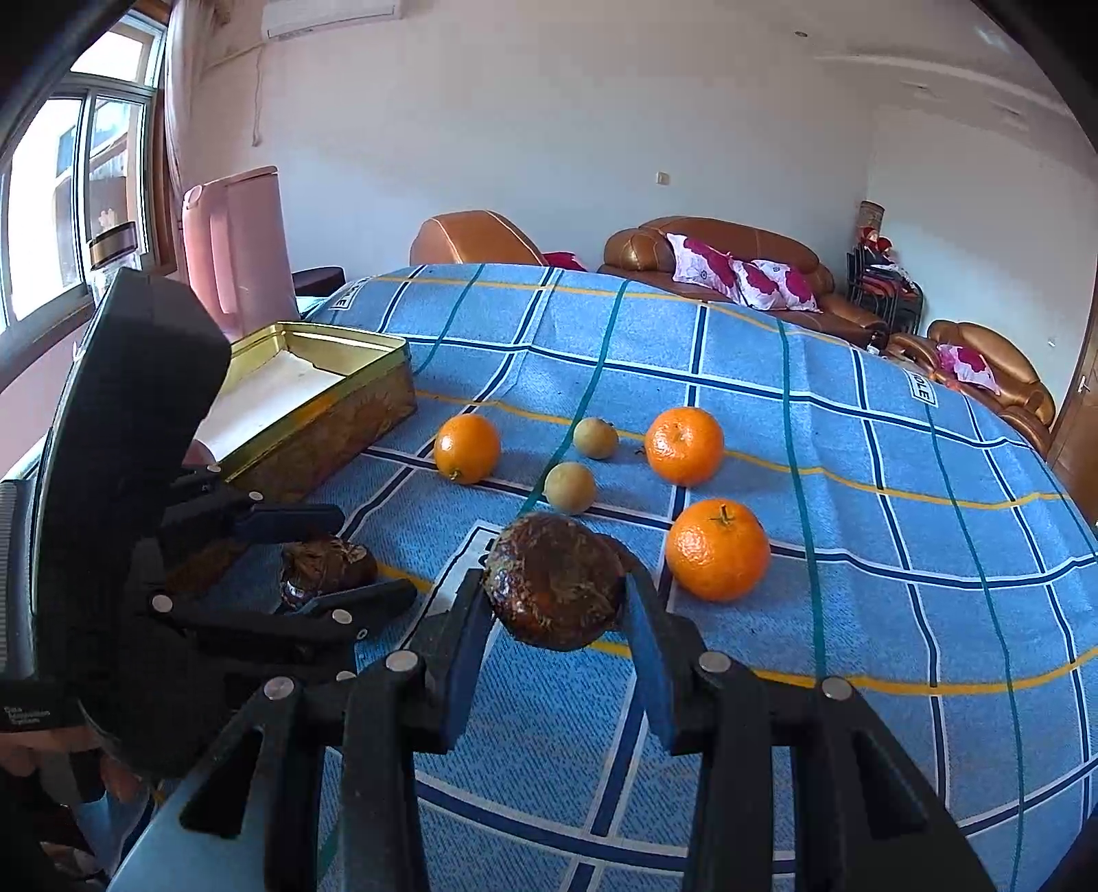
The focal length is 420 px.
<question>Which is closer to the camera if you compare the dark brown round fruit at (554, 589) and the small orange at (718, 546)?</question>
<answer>I'd say the dark brown round fruit.</answer>
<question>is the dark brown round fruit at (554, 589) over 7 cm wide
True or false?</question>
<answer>False</answer>
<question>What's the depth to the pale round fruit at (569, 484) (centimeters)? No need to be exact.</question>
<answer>21 cm from the camera.</answer>
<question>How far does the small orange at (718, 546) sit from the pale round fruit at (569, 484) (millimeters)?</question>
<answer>80 mm or so.</answer>
